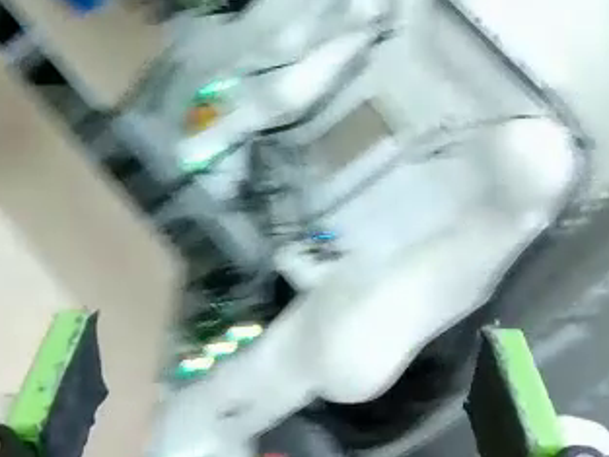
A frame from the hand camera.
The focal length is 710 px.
which one is more distant pixel x=92, y=228 or pixel x=16, y=275
(A) pixel x=16, y=275
(B) pixel x=92, y=228
(B) pixel x=92, y=228
what is distance of pixel x=4, y=339 to the camera
(A) 0.9 feet
(B) 1.7 feet
(C) 0.5 feet
(B) 1.7 feet
How far does pixel x=261, y=72 lie from the point of view of this shot?
(A) 14.7 feet
(B) 8.2 feet
(B) 8.2 feet
From the camera, how far is pixel x=230, y=302?
(A) 7.5 feet
(B) 4.1 feet
(A) 7.5 feet
Need depth of pixel x=34, y=10 from the camera.
(A) 2.4 feet
(B) 5.1 feet
(C) 11.2 feet
(D) 1.1 feet
(B) 5.1 feet
How far is pixel x=298, y=275 from where the picture was taken?
(A) 11.4 feet
(B) 19.9 feet
(C) 6.5 feet
(C) 6.5 feet
What's the spatial distance between pixel x=34, y=10 and pixel x=92, y=228?
(A) 19.8 feet
(B) 2.9 feet
(C) 5.5 feet
(D) 10.5 feet
(B) 2.9 feet
